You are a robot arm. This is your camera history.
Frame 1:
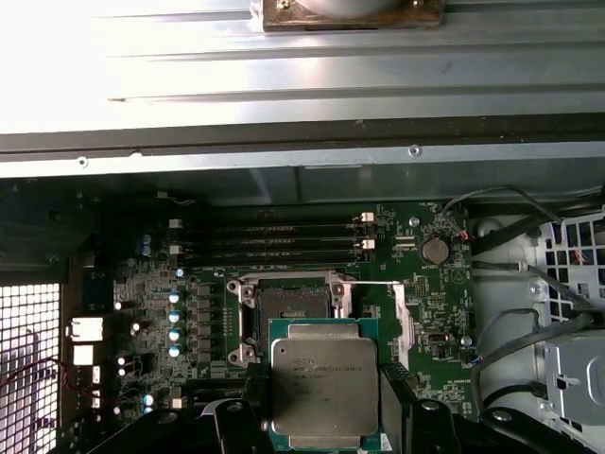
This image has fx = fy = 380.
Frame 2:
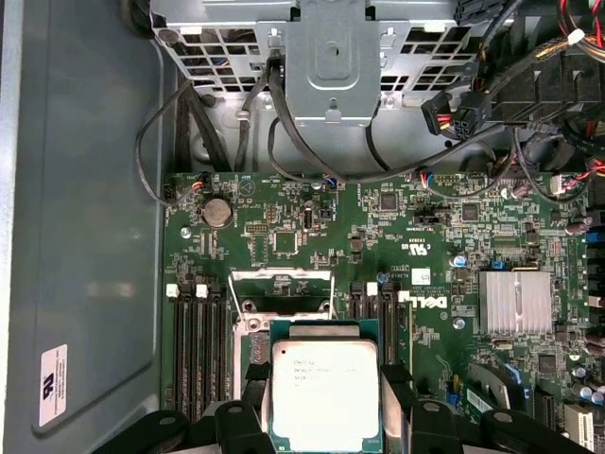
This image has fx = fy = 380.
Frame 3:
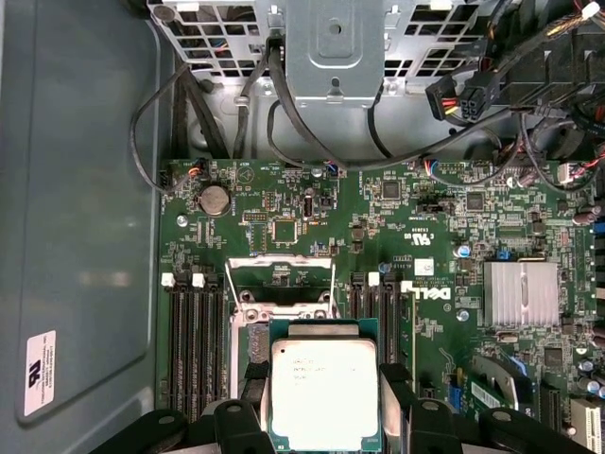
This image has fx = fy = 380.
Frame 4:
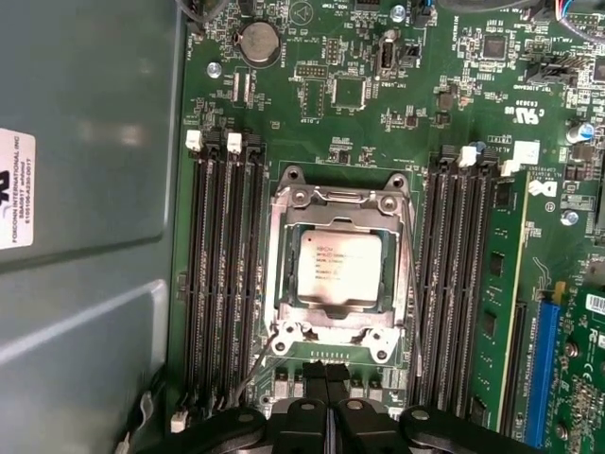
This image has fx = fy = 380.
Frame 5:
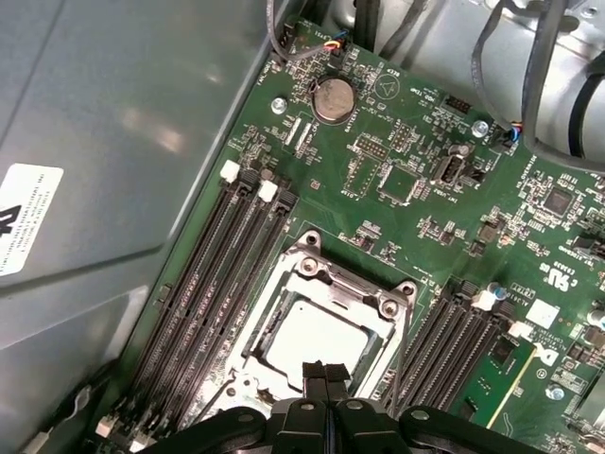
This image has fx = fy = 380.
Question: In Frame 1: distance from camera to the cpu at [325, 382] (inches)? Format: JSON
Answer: {"answer_in": 5.9}

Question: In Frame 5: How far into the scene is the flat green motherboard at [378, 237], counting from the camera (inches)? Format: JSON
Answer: {"answer_in": 7.6}

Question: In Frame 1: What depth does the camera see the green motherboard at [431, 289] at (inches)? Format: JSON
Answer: {"answer_in": 11.6}

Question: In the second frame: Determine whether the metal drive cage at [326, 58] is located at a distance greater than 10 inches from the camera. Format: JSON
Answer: {"answer": false}

